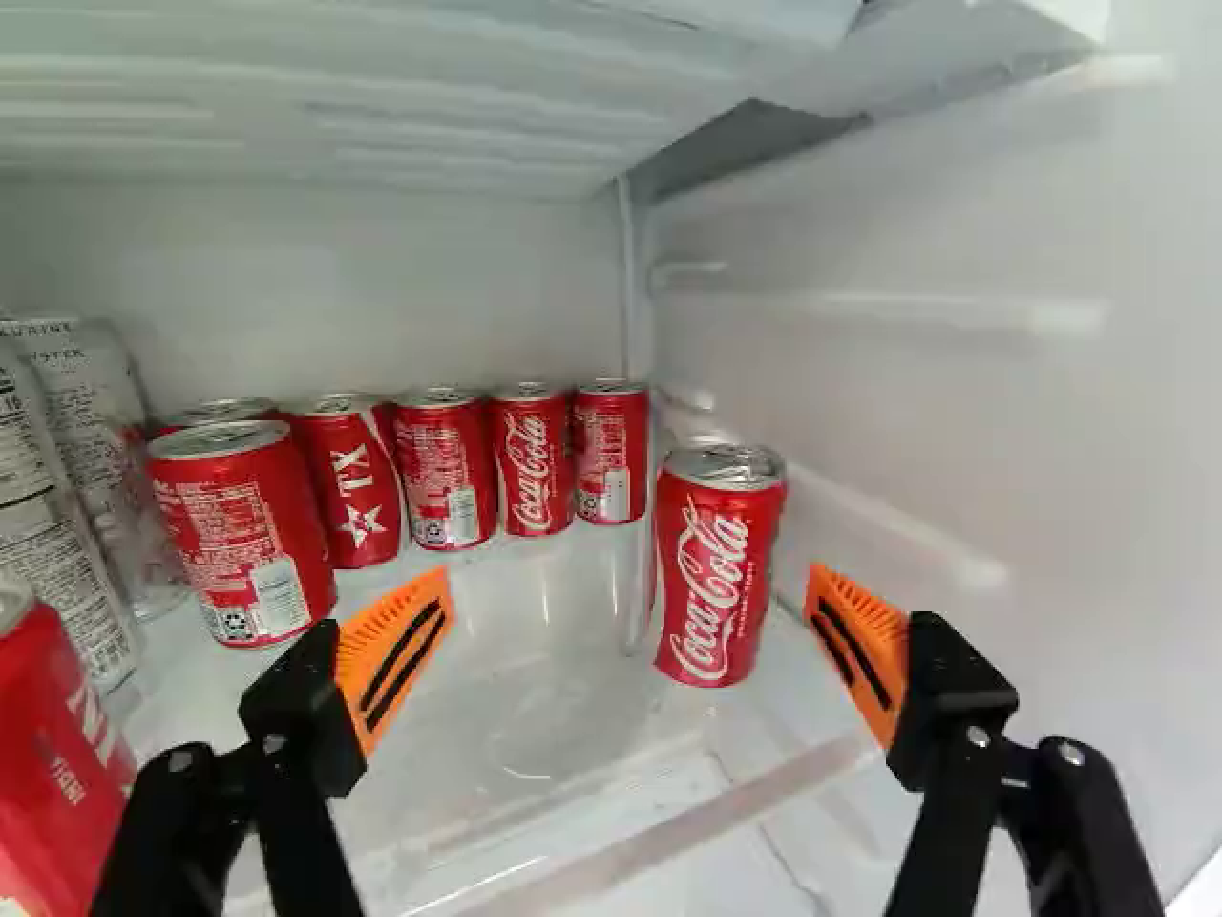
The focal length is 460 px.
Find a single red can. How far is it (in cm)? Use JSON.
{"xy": [720, 562], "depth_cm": 17.6}
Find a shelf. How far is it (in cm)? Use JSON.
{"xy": [556, 669], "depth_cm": 40.3}
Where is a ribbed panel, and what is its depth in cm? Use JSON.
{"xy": [384, 86], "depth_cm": 13.7}
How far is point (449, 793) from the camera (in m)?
0.331
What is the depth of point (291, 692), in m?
0.108
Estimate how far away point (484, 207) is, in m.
0.299
